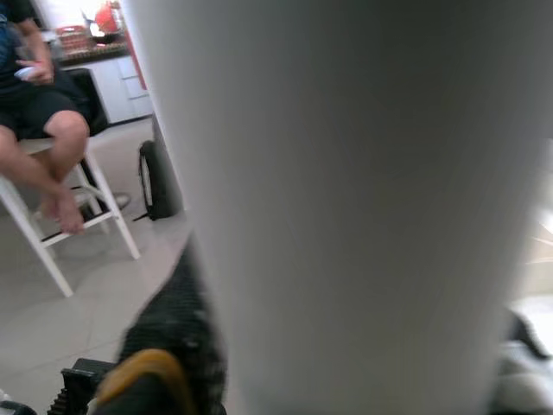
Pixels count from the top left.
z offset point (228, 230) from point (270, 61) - 3.2 cm
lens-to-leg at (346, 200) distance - 9.6 cm
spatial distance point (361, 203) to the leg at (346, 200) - 0.4 cm
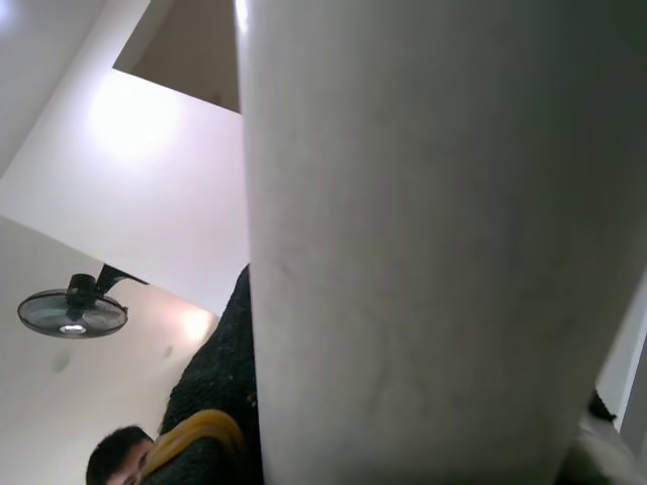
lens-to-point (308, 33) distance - 4.8 cm
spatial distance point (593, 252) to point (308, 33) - 4.4 cm
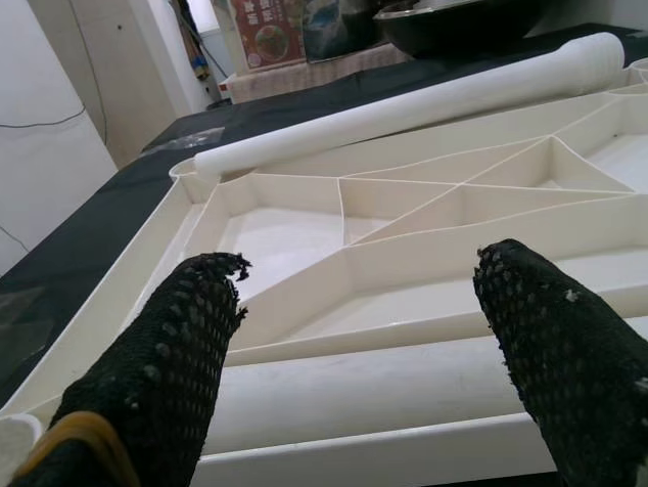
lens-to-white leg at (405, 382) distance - 14.5 cm
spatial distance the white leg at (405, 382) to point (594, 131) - 28.4 cm
